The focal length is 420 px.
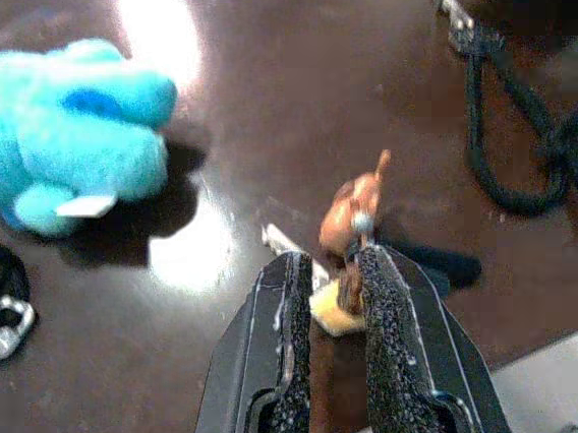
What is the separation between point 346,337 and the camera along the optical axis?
142 millimetres

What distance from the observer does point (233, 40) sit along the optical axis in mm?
231

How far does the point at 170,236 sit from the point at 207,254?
0.019 m

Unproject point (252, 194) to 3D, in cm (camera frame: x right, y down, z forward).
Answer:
(-1.5, -0.9, 17.3)

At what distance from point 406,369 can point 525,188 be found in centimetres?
11.4

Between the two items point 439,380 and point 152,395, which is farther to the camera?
point 152,395

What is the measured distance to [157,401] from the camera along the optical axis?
5.27 inches

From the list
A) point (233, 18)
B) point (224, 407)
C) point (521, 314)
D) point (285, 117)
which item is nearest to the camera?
point (224, 407)

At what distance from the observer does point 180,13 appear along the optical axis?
248 mm

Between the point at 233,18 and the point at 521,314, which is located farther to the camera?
the point at 233,18

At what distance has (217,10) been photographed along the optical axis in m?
0.247

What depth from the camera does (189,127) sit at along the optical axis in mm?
198

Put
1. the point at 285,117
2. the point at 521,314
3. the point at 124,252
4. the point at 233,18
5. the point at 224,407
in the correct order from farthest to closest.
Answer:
1. the point at 233,18
2. the point at 285,117
3. the point at 124,252
4. the point at 521,314
5. the point at 224,407

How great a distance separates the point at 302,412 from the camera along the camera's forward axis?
68 mm

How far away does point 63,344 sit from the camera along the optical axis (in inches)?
5.80

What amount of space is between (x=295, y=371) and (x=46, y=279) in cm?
13.1

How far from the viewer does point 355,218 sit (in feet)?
0.427

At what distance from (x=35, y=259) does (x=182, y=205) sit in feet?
0.204

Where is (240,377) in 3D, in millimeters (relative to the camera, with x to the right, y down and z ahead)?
(-8, 27, 69)

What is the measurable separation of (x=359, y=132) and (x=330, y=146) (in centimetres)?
1.4

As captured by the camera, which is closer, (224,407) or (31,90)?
(224,407)

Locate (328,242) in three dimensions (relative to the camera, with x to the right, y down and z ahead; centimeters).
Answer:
(1.3, 0.9, 13.9)

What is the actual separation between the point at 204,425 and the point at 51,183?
12.5 centimetres
